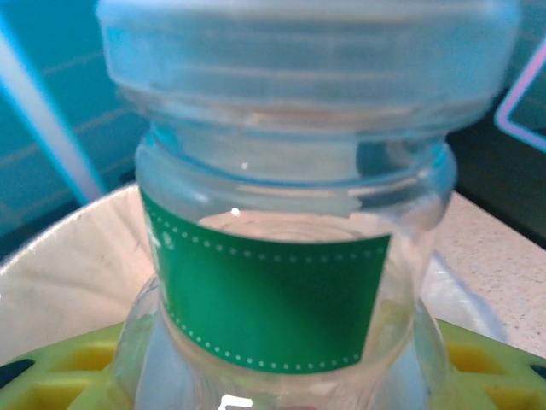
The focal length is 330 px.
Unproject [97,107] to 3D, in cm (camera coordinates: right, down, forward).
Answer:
(-9.8, -5.4, 18.4)

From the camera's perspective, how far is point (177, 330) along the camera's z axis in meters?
0.07

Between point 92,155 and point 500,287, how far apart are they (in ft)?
1.82

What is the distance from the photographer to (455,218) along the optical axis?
1.858 ft

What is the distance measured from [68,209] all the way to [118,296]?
79 millimetres

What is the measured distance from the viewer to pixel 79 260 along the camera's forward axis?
213 mm

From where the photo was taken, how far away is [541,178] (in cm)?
49.0

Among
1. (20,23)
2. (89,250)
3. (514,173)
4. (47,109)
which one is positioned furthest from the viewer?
(514,173)

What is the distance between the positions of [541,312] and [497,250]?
101 mm

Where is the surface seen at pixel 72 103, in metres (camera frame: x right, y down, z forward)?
(-0.106, -0.053, 0.174)

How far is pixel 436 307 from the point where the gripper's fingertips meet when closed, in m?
0.12

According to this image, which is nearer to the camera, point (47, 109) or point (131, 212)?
point (47, 109)

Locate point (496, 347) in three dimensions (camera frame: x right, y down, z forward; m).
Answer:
(0.045, 0.029, 0.066)

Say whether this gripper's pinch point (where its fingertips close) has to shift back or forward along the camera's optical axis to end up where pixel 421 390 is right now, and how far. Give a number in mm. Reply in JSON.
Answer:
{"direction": "back", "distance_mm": 36}

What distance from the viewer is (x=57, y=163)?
189 mm

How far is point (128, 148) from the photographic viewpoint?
0.21 metres

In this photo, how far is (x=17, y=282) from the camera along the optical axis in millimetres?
182

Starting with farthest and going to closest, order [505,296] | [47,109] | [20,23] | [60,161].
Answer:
[505,296] > [60,161] > [47,109] > [20,23]

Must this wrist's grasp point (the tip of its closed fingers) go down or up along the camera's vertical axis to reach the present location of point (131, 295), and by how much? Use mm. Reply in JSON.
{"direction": "down", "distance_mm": 38}

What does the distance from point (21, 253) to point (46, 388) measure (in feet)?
0.53

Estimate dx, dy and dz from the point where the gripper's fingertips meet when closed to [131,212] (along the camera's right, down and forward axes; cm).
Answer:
(-9.6, -2.9, 12.8)

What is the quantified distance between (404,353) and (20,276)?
204 mm

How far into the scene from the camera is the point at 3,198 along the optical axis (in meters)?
0.18

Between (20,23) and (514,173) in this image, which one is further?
(514,173)

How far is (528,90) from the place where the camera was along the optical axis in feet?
1.47

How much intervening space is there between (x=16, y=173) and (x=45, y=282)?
67 millimetres
